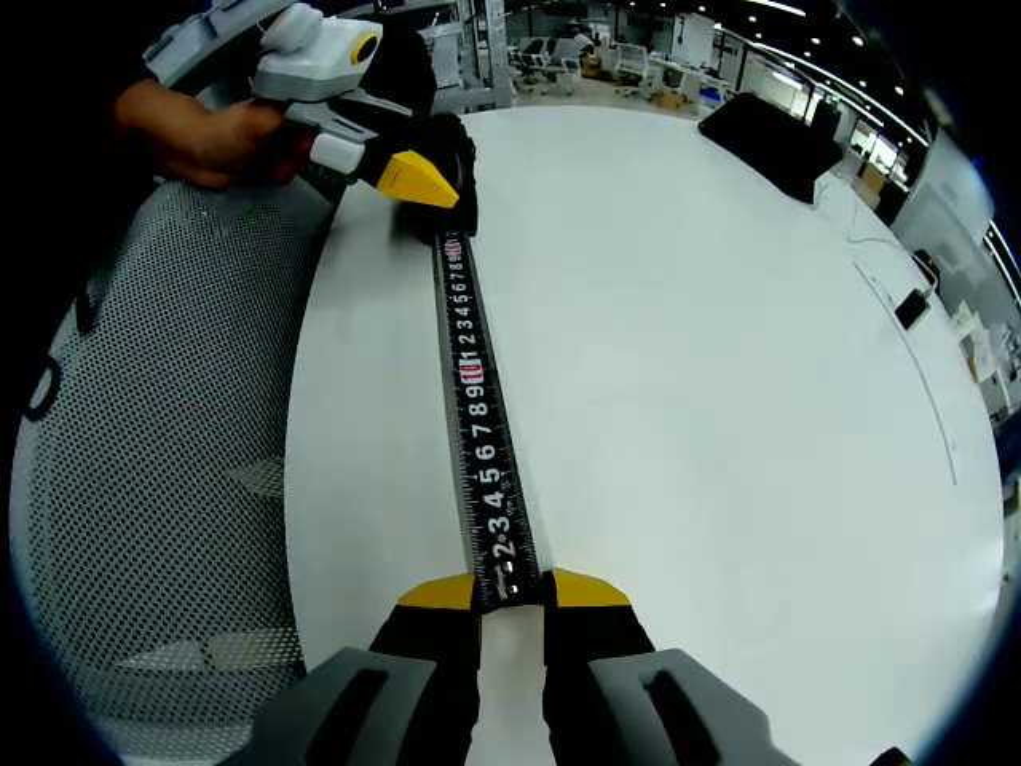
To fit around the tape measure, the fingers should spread 22 mm.
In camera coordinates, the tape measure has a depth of 122 mm.
